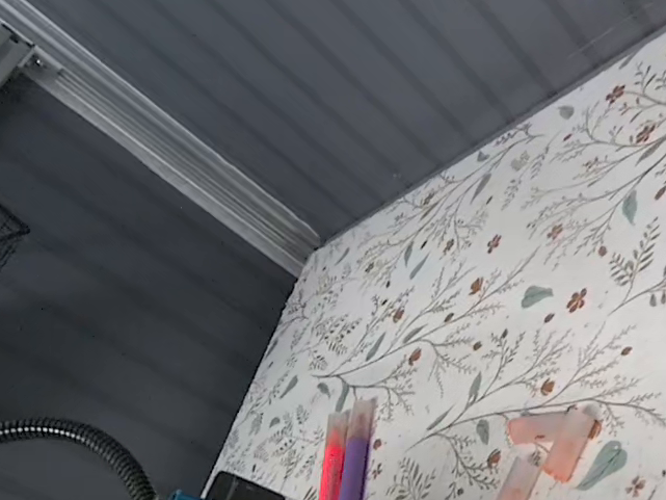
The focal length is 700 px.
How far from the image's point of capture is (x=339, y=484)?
1.750 ft

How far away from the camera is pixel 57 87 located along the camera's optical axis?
2.995 ft

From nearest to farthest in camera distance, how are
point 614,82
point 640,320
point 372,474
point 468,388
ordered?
point 640,320 → point 468,388 → point 372,474 → point 614,82

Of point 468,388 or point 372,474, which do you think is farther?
point 372,474

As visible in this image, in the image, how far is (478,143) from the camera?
2.498ft

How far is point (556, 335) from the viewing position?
42.8cm

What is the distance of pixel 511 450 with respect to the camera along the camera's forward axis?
40.0 cm

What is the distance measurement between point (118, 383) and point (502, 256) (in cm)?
48.2

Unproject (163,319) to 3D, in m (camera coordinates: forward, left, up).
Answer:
(0.888, 0.184, -0.082)

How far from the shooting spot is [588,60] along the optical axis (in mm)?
634

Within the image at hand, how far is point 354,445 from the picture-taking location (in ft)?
1.779

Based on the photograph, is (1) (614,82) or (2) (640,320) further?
(1) (614,82)

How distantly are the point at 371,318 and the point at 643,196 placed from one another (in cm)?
31.0

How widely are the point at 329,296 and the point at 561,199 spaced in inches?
13.68

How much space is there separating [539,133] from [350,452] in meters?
0.305

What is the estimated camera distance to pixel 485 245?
0.577 metres

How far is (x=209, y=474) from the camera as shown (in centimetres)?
85.1

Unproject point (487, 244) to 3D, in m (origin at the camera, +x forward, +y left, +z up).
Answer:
(0.576, -0.130, 0.004)

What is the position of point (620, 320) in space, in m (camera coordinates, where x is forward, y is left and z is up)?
(0.386, -0.169, -0.037)

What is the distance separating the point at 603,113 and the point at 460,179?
18.1 centimetres

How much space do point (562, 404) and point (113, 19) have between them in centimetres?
66.1

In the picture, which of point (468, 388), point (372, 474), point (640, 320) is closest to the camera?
point (640, 320)

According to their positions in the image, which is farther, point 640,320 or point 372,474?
point 372,474
